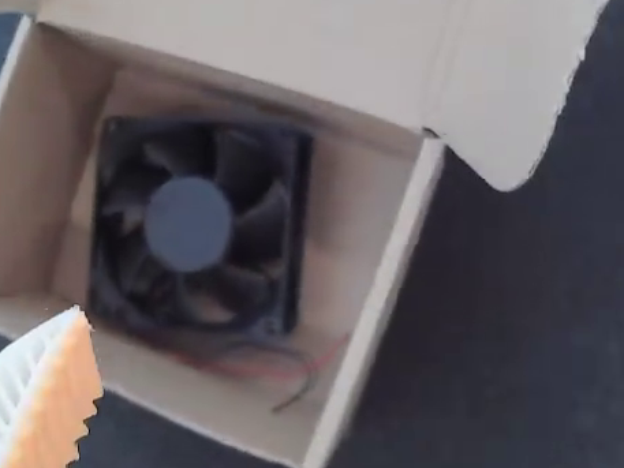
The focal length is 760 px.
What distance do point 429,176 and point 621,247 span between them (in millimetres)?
128

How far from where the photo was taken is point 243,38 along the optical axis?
0.252m

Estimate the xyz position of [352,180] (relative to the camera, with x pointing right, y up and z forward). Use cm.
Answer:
(1.8, 2.4, 34.1)

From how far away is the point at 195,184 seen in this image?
0.321 meters

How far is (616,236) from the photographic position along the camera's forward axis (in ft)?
1.048

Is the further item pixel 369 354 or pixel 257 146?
pixel 257 146

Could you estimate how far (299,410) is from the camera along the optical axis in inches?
12.84

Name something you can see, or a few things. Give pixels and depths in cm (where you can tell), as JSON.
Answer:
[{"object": "open cardboard box", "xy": [381, 269]}, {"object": "black cooling fan", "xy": [195, 229], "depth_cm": 32.1}]

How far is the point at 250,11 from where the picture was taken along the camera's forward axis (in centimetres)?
24.8

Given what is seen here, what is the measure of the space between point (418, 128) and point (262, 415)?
0.134m

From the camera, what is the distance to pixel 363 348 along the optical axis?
0.249 meters

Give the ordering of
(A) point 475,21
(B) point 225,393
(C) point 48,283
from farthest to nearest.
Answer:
1. (C) point 48,283
2. (B) point 225,393
3. (A) point 475,21

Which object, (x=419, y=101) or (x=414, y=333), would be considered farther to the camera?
(x=414, y=333)

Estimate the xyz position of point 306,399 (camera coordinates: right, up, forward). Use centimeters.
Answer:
(-0.3, -7.6, 34.1)

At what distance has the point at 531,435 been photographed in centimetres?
32.3

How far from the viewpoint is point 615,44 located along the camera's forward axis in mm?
321

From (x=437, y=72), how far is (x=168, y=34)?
0.320 feet

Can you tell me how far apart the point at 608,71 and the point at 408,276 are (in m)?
0.134
